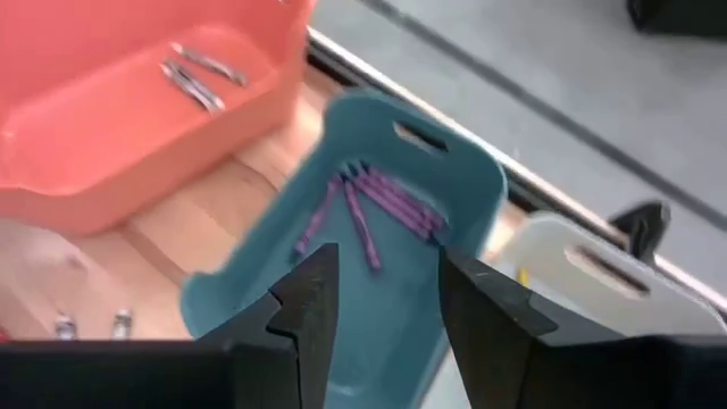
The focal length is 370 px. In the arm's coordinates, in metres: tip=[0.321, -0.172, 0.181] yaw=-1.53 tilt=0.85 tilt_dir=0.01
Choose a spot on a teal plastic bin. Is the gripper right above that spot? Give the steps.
Teal plastic bin: pixel (390, 350)
Spot straight below the gripper: (366, 344)
Gap right in the picture ~ 0.018 m
Gap up in the picture ~ -0.004 m
Picture right, in the arm's axes = (cos(yaw), sin(yaw)) = (cos(-1.53), sin(-1.53)) = (0.041, -0.999)
Picture up, in the arm's axes = (-sin(yaw), cos(yaw)) = (0.999, 0.041)
Move = gap right * picture right + gap up * picture up = 0.018 * (0.041, -0.999) + (-0.004) * (0.999, 0.041) = (-0.003, -0.018) m
Target = tip + move = (0.321, -0.172) + (-0.003, -0.018) = (0.318, -0.190) m
Distance to move = sqrt((-0.003)**2 + (-0.018)**2) = 0.018 m
Lined up (within 0.02 m)? 0.018 < 0.02, so yes
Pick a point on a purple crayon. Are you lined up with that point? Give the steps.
Purple crayon: pixel (334, 183)
Spot straight below the gripper: (366, 344)
Gap right in the picture ~ -0.028 m
Gap up in the picture ~ 0.130 m
Picture right, in the arm's axes = (cos(yaw), sin(yaw)) = (cos(-1.53), sin(-1.53)) = (0.041, -0.999)
Picture up, in the arm's axes = (-sin(yaw), cos(yaw)) = (0.999, 0.041)
Move = gap right * picture right + gap up * picture up = -0.028 * (0.041, -0.999) + 0.130 * (0.999, 0.041) = (0.129, 0.033) m
Target = tip + move = (0.321, -0.172) + (0.129, 0.033) = (0.450, -0.139) m
Distance to move = sqrt(0.129**2 + 0.033**2) = 0.133 m
Lined up (within 0.02 m)? 0.133 >= 0.02, so no
